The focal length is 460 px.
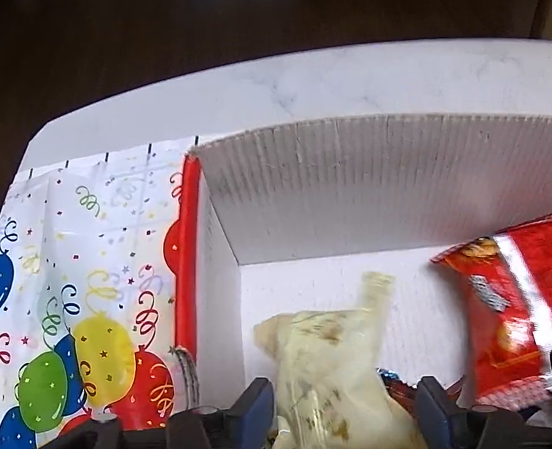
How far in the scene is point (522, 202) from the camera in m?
0.232

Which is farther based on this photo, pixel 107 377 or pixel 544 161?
pixel 107 377

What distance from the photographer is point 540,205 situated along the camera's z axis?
233mm

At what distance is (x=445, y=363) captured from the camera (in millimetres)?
233

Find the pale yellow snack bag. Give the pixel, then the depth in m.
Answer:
[326,361], 0.143 m

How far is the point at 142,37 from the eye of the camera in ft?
5.658

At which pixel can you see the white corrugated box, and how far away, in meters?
[447,164], 0.209 meters

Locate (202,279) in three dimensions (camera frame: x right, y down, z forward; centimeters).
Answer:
(-2.9, 2.1, 18.0)

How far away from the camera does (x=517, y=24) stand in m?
1.487

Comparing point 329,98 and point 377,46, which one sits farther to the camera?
point 377,46

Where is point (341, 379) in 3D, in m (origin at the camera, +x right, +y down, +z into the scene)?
(0.020, 0.049, 0.138)

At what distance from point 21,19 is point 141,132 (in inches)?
96.10

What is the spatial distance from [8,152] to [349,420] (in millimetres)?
1749

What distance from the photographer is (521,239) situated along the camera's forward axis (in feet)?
0.738

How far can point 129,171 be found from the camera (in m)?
0.337

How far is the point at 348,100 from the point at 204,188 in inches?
7.34

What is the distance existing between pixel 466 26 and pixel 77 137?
156.4cm

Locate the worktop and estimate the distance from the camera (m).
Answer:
(411,72), 0.357 m

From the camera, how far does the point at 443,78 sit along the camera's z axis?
35.1 centimetres

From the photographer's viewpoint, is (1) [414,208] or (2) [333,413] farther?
(1) [414,208]
